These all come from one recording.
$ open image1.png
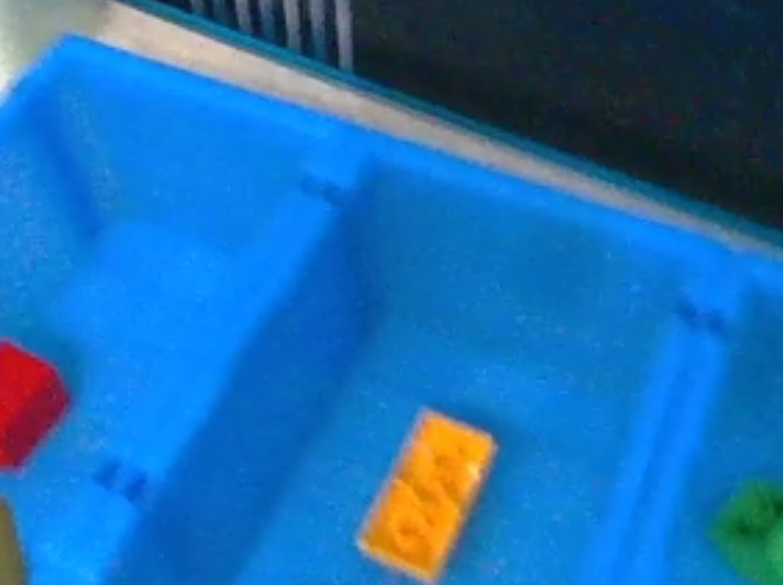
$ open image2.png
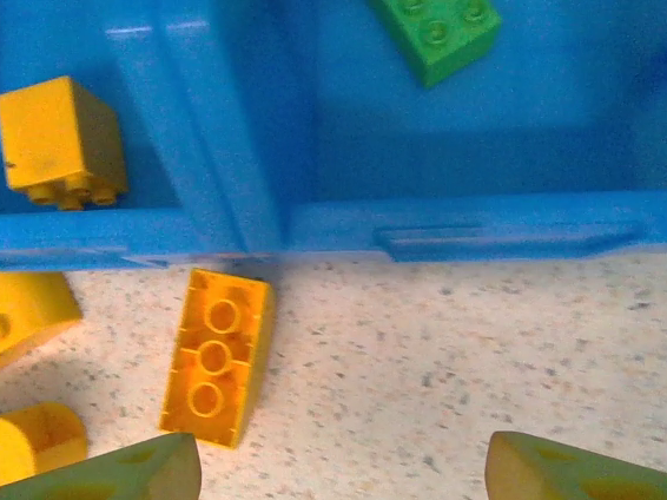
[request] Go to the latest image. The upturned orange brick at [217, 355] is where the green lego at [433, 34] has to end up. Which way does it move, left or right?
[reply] left
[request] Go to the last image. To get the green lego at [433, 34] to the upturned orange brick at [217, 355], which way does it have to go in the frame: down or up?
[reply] down
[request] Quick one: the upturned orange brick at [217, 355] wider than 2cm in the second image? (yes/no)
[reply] yes
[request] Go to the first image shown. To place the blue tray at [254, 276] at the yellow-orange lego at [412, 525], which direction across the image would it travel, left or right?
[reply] right
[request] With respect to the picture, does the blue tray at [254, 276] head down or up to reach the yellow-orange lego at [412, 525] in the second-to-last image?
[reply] down
